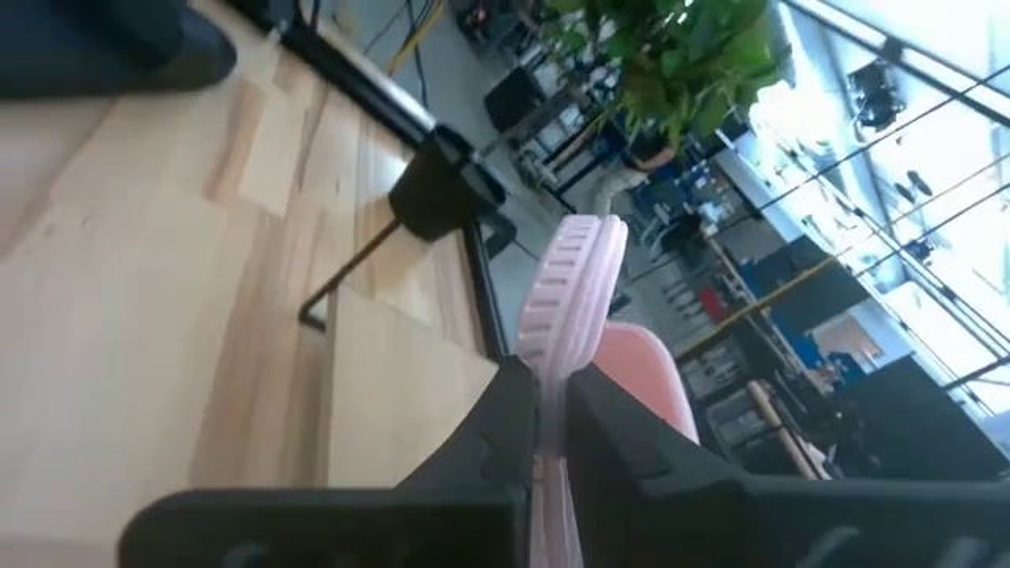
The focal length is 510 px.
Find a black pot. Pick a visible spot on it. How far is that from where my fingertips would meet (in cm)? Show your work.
Where the fingertips would meet: at (551, 373), depth ≈ 10.9 cm
Black pot: at (447, 191), depth ≈ 54.9 cm
Ahead = object depth − fingertip depth = 54.9 − 10.9 = 44.0 cm
Right of the fingertips ≈ -6.9 cm
Down from the fingertips ≈ -12.0 cm
Straight-line distance = √(ahead² + right² + down²) = √(44.0² + (-6.9)² + (-12.0)²) = 46.1 cm
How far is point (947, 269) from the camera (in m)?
3.786
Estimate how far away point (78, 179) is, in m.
0.303
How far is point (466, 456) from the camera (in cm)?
6.4
